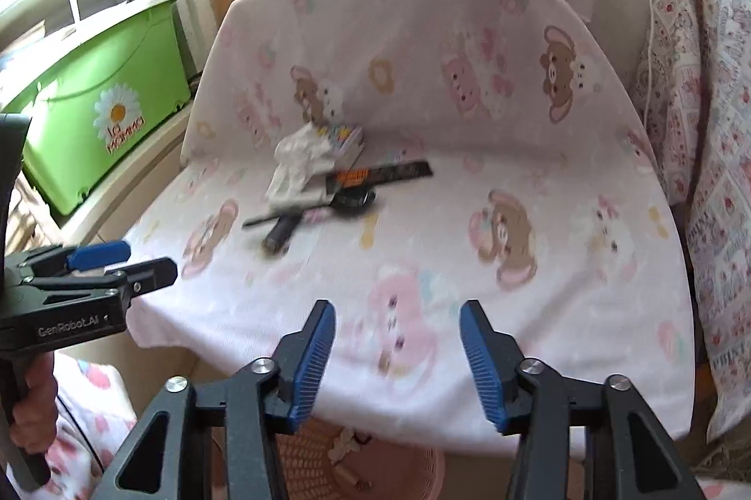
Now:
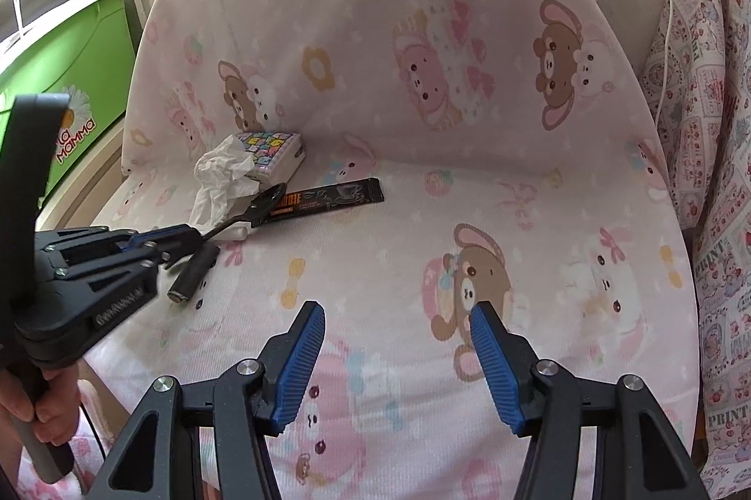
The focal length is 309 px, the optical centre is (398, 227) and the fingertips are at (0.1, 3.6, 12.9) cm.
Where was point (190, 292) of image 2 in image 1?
[280, 241]
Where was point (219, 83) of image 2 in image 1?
[290, 84]
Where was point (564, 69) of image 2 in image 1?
[564, 76]
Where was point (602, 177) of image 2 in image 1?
[599, 158]
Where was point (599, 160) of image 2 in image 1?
[595, 144]
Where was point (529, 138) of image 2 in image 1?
[541, 129]
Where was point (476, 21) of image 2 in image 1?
[499, 42]
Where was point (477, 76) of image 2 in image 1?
[500, 83]
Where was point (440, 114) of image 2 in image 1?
[473, 111]
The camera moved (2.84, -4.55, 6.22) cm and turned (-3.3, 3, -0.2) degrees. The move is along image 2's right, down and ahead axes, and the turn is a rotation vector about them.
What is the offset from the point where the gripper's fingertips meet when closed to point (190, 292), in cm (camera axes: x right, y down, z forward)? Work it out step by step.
In image 1: (280, 241)
Lens distortion: too large to triangulate
Depth by eye ≈ 16.6 cm
Right of the camera ≈ -13.6 cm
Down from the camera ≈ 4.3 cm
From the fingertips = (right, down, depth) - fingertips = (-13.6, 4.3, 16.6) - (0.1, 3.6, 12.9) = (-13.7, 0.7, 3.7) cm
Between the fingers? no
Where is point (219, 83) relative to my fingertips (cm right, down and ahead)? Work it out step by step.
In image 1: (290, 84)
Lens distortion: too large to triangulate
Depth by eye ≈ 22.5 cm
Right of the camera ≈ -16.4 cm
Down from the camera ≈ -13.3 cm
From the fingertips = (right, down, depth) - fingertips = (-16.4, -13.3, 22.5) - (0.1, 3.6, 12.9) = (-16.5, -16.9, 9.6) cm
Between the fingers? no
